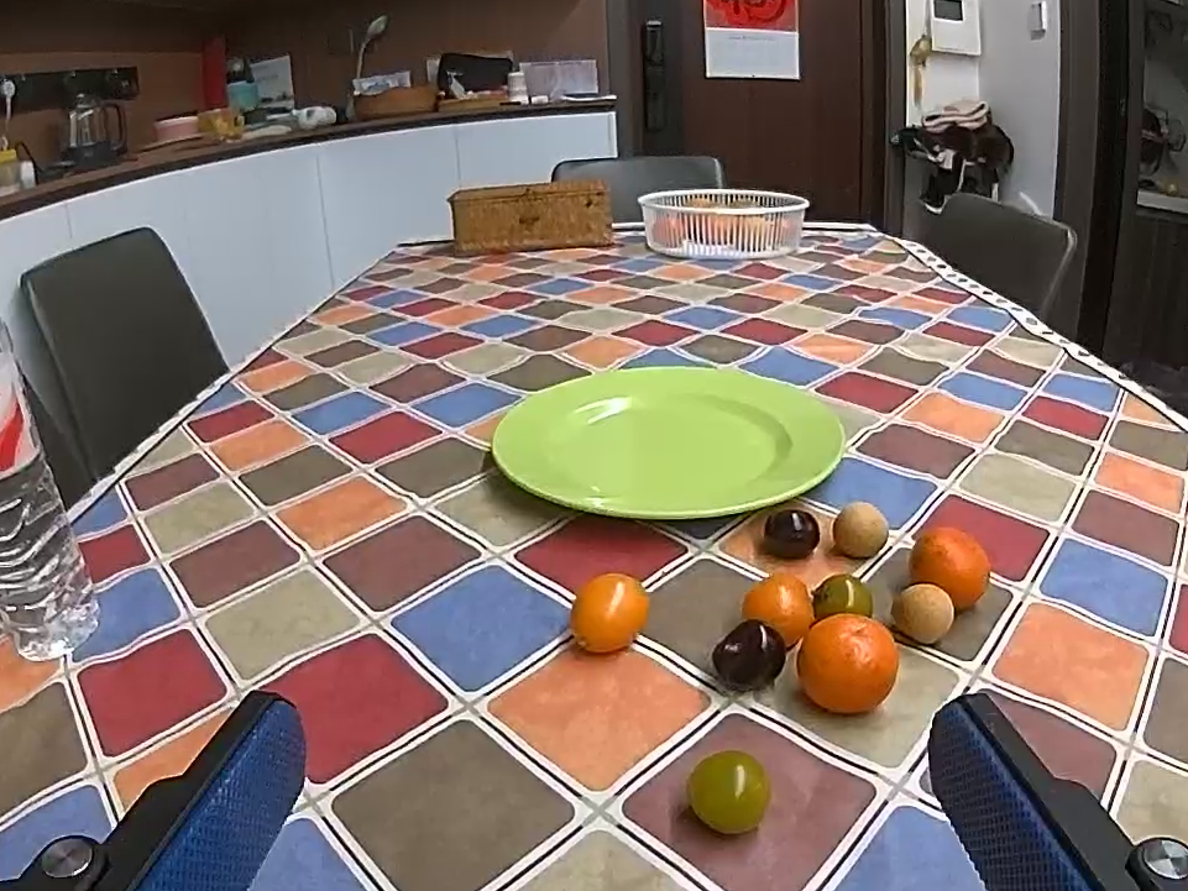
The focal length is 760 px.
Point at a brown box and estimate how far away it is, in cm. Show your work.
Position in the image: (512, 214)
Endpoints: (453, 220), (610, 211)
Apparent size = √((610 − 453)² + (220 − 211)²) = 157 px
Actual size ≈ 24.8 cm
Depth = focal length × actual size / apparent size = 760 × 24.8 / 157 = 120.1 cm
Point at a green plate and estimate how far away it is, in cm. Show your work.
Position in the image: (628, 443)
Endpoints: (492, 442), (843, 442)
Apparent size = 843 − 492 = 351 px
Actual size ≈ 21.8 cm
Depth = focal length × actual size / apparent size = 760 × 21.8 / 351 = 47.2 cm
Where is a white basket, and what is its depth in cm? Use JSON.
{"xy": [732, 225], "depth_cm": 102.4}
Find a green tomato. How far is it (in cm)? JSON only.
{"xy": [732, 784], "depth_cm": 22.9}
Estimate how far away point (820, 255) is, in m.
1.08
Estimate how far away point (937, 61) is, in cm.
213.2
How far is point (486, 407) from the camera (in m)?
0.58
